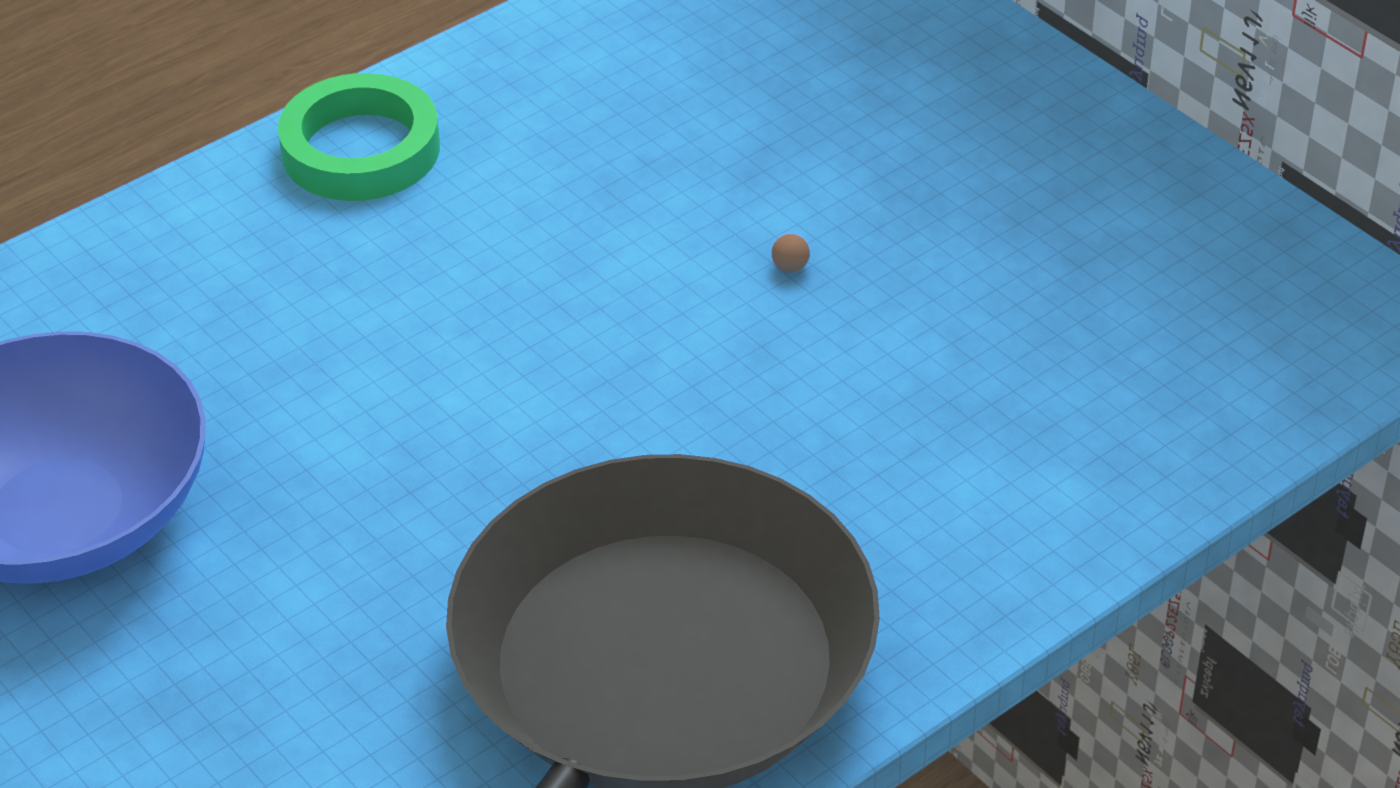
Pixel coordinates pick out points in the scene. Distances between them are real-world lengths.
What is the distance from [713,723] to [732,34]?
2.072 feet

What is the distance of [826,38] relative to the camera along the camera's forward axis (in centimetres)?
200.2

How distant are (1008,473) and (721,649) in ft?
0.730

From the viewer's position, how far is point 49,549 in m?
1.654

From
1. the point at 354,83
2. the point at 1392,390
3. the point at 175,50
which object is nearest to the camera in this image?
the point at 1392,390

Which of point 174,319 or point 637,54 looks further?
point 637,54

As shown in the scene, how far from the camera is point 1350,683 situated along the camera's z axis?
2.086 m

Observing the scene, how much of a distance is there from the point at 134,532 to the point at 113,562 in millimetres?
34

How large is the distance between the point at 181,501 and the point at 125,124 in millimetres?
1794

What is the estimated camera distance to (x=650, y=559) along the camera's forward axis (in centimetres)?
164.1

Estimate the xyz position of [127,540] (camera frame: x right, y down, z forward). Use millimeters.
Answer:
(-324, 83, 1594)

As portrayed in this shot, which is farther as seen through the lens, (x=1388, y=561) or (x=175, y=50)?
(x=175, y=50)

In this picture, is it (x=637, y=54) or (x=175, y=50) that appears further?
(x=175, y=50)

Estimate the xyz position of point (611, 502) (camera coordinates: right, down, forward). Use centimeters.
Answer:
(-5.2, 6.3, 164.5)

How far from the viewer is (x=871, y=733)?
1551 millimetres

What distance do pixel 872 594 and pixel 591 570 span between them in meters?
0.174

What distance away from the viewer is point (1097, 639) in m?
1.622

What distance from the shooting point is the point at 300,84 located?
11.104ft

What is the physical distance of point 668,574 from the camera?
1632 millimetres

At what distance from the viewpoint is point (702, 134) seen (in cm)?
192.7

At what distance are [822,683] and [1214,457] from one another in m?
0.300

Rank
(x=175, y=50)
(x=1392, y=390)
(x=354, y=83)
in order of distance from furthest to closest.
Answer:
1. (x=175, y=50)
2. (x=354, y=83)
3. (x=1392, y=390)

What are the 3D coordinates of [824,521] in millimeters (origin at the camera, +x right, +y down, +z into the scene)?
(71, 73, 1610)
